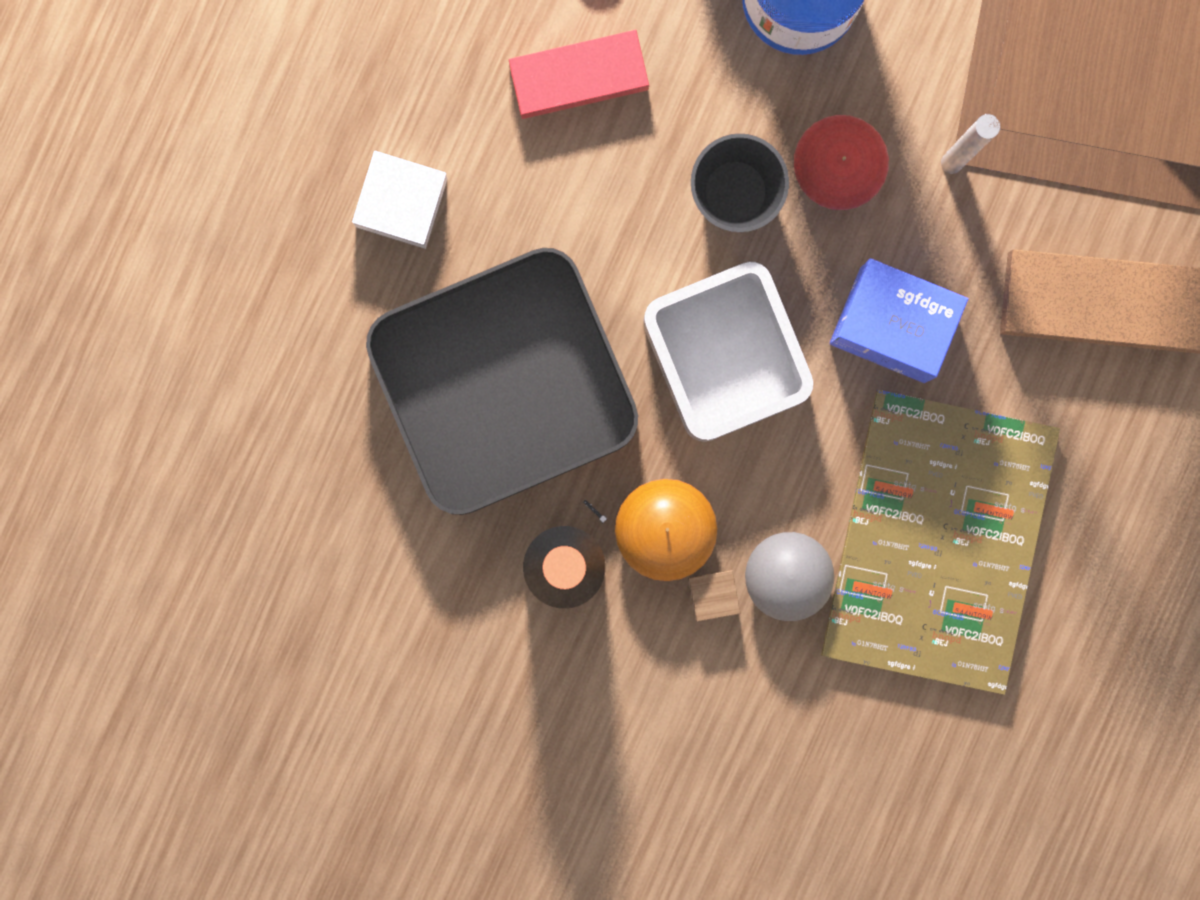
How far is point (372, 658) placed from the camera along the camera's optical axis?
3724mm

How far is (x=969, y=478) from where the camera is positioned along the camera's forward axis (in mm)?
3711

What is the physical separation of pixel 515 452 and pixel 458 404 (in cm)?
5.6

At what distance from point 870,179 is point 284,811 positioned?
2.119ft

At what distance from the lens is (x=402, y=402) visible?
3.726 meters

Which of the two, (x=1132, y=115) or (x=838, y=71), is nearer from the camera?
(x=1132, y=115)

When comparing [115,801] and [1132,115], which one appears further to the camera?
[115,801]

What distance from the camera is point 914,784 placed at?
3.725 m

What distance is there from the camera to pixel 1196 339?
12.108 ft

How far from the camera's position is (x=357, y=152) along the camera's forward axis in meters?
3.732

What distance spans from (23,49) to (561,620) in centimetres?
59.1

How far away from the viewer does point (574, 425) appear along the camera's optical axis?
3726mm

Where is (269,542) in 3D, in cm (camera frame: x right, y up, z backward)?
(-24.9, -7.0, -372.5)

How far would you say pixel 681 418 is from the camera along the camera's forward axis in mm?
3718

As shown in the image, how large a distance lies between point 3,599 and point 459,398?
0.375 meters

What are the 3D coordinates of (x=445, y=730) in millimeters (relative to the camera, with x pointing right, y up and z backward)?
(-116, -211, -3723)

